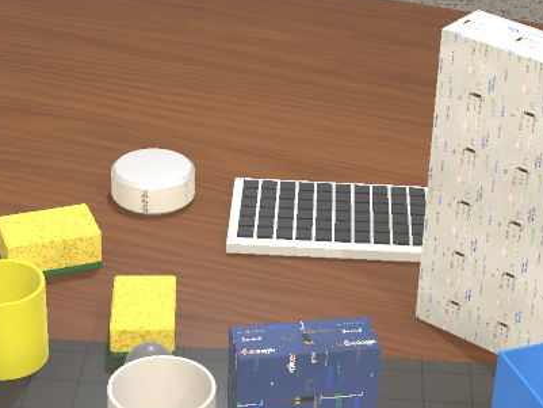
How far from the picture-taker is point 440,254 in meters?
1.372

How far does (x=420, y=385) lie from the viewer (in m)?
1.331

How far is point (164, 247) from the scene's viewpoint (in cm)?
151.5

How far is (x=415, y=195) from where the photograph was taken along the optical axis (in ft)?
5.202

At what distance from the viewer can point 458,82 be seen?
4.226 ft

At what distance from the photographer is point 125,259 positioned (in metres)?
1.494

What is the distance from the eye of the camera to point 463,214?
1.338 metres

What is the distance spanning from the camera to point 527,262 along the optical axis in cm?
131.2

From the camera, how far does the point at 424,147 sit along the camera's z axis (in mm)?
1714

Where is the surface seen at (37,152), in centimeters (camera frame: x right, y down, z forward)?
(-25.2, -5.5, 167.5)
